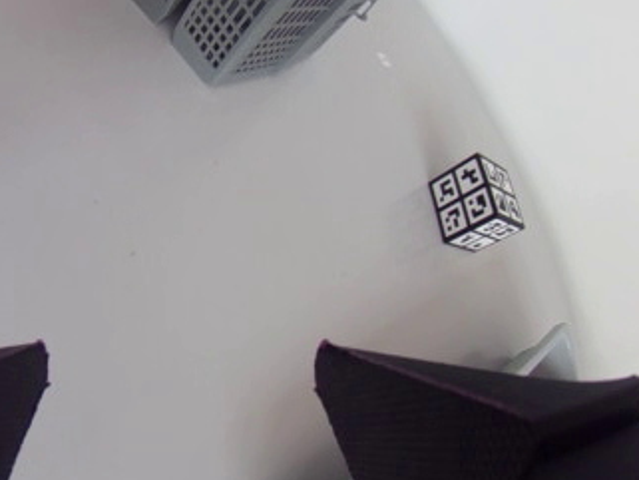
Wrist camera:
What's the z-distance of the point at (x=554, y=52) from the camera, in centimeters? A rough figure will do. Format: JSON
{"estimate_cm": 58}
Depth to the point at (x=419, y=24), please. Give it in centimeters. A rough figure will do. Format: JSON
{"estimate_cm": 62}
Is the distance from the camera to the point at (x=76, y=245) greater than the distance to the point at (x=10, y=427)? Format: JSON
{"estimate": true}
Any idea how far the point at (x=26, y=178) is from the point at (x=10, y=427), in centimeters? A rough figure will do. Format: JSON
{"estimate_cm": 15}
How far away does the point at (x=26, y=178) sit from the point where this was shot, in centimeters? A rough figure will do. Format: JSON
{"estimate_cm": 18}
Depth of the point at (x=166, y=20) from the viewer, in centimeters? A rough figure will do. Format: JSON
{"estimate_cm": 28}
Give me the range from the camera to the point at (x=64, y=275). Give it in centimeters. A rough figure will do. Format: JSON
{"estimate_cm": 18}
